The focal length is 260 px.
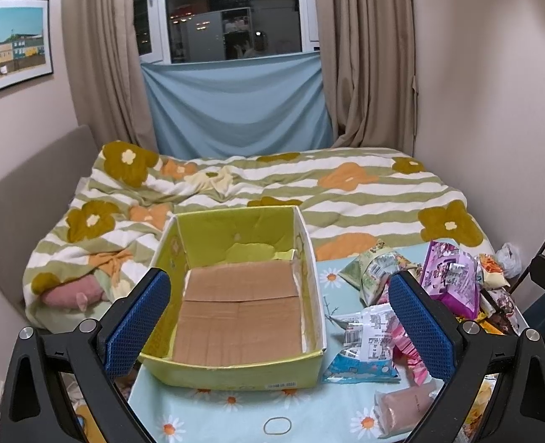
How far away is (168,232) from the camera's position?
497mm

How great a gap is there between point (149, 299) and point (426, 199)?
1.14 m

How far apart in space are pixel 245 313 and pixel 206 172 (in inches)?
38.59

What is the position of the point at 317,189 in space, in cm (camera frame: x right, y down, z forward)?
(20.0, -14.3, 114.7)

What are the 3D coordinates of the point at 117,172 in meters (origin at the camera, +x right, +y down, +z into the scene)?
(-0.769, -0.225, 1.098)

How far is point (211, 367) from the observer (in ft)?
0.88

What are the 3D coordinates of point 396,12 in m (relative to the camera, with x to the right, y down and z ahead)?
(0.764, -1.281, 1.076)

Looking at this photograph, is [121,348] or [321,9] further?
[321,9]

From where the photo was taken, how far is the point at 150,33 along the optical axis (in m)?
1.16

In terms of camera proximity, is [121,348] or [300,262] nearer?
[121,348]

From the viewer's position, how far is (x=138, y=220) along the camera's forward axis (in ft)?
3.50

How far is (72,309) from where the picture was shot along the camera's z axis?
71.8cm

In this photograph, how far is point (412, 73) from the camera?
1.28m

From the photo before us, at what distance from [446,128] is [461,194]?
0.50 meters

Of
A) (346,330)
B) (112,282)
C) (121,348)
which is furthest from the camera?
(112,282)

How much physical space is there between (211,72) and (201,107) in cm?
23.8

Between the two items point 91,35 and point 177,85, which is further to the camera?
point 177,85

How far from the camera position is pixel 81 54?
3.185 feet

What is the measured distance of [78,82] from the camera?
1074mm

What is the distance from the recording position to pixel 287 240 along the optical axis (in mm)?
555

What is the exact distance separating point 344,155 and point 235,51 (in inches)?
37.41

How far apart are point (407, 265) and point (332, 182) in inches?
30.54

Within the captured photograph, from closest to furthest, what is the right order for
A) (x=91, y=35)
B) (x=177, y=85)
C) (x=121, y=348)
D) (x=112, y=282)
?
(x=121, y=348) → (x=112, y=282) → (x=91, y=35) → (x=177, y=85)
